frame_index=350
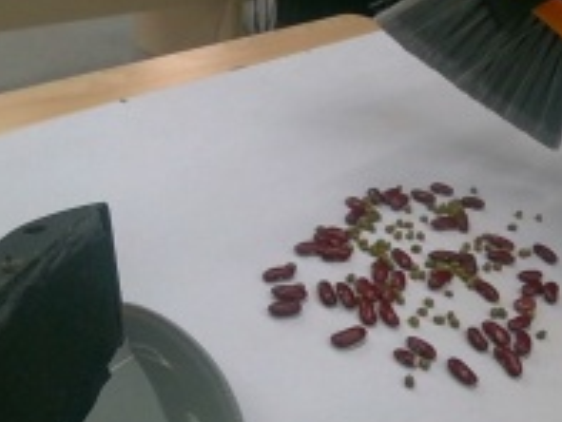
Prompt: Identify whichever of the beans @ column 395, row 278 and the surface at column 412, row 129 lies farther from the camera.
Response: The surface at column 412, row 129 is farther.

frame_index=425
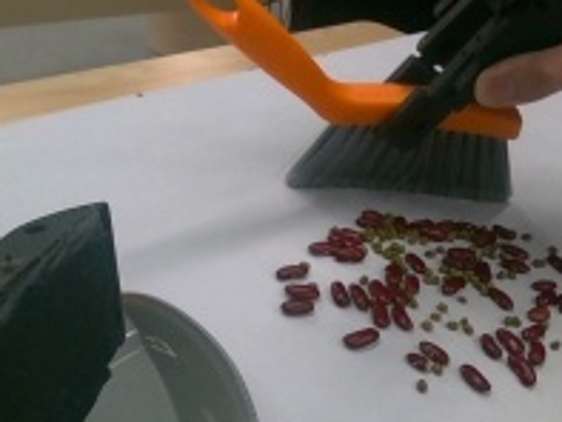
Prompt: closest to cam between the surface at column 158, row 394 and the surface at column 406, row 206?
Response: I'd say the surface at column 158, row 394.

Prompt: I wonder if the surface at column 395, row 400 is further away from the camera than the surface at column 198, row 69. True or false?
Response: false

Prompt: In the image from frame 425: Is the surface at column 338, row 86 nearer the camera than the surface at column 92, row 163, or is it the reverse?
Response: It looks like the surface at column 338, row 86 is nearer.

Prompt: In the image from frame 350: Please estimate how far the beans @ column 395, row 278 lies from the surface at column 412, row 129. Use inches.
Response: I'd say 7.3 inches.

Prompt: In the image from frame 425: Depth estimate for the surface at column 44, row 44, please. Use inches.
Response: Its depth is about 63.7 inches.

